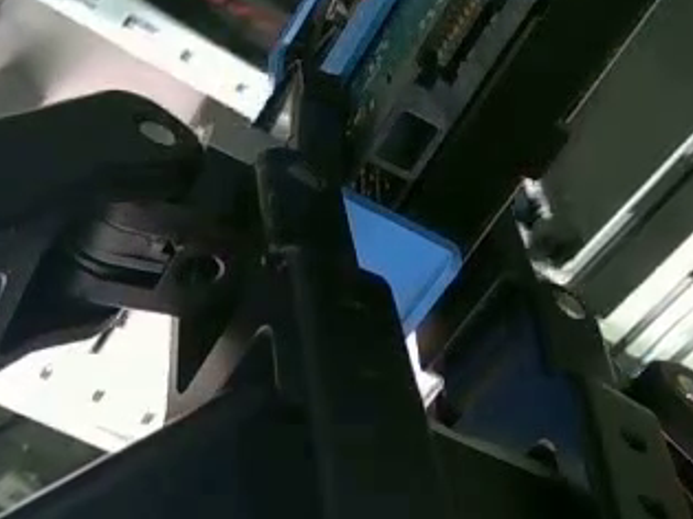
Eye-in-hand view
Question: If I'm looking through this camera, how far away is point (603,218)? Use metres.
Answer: 0.349 metres

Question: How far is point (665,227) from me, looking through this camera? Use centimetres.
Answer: 33.7 centimetres

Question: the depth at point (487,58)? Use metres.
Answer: 0.120 metres

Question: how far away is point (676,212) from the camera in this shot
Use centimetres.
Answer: 33.4 centimetres

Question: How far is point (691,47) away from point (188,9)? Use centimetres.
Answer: 21.4 centimetres

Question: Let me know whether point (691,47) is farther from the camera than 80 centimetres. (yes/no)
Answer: no

